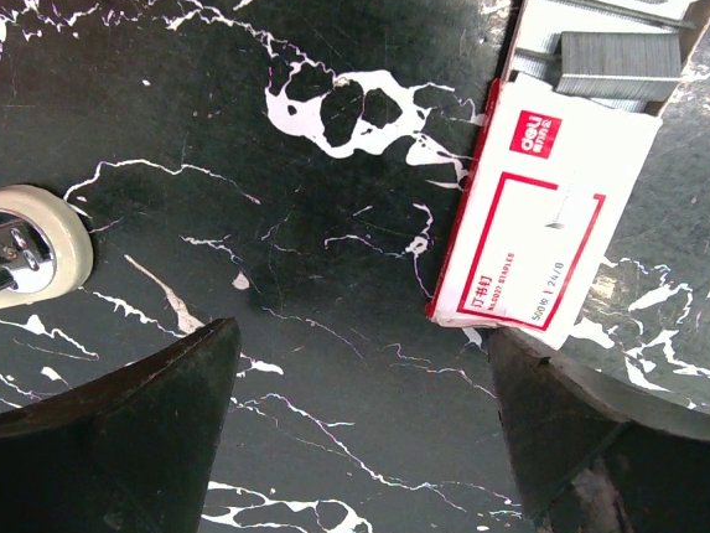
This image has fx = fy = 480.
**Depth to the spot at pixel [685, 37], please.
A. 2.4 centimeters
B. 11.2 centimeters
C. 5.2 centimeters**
B

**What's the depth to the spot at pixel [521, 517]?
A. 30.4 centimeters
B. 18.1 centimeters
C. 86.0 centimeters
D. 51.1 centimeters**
B

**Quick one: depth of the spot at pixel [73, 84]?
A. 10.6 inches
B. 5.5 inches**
B

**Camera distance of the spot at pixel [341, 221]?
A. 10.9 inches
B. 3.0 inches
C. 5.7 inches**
C

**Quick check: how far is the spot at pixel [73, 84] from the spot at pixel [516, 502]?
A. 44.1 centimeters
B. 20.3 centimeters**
B

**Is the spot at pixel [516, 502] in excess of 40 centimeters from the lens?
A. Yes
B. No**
B

